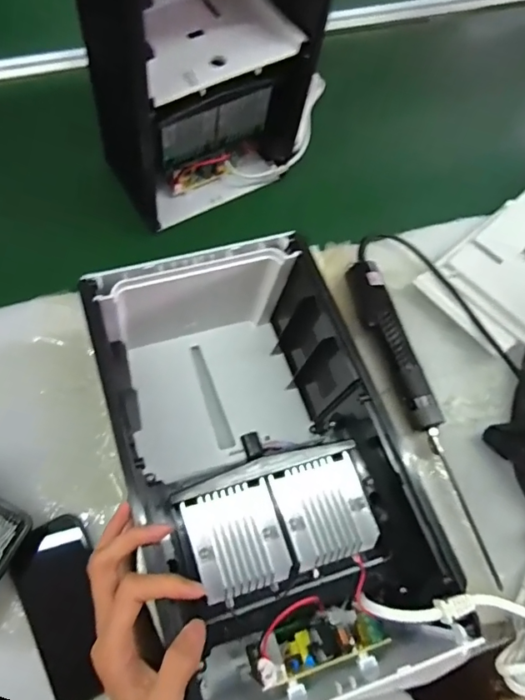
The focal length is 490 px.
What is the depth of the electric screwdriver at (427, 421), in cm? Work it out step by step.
Edge pixels: (355, 263), (499, 589)
Real size across the view ≈ 36.9 cm
Size in pixels = √((499 - 355)² + (589 - 263)²) = 356 px
Depth = focal length · real size / size in pixels = 490 · 36.9 / 356 = 50.8 cm
